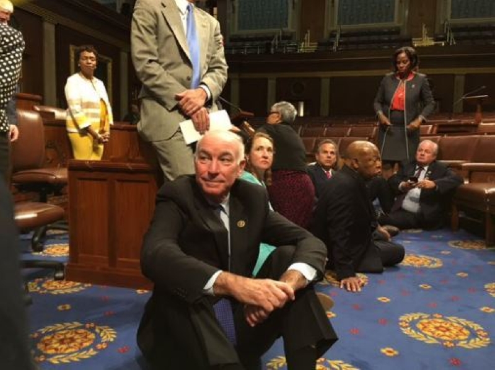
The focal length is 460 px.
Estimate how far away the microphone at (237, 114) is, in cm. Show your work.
Edge pixels: (219, 100), (254, 129)
Actual span across the view ≈ 30.2 cm
Span in pixels = sqrt((254 - 219)^2 + (129 - 100)^2) = 45 px
Distance = focal length * actual span / span in pixels = 460 * 30.2 / 45 = 308.7 cm
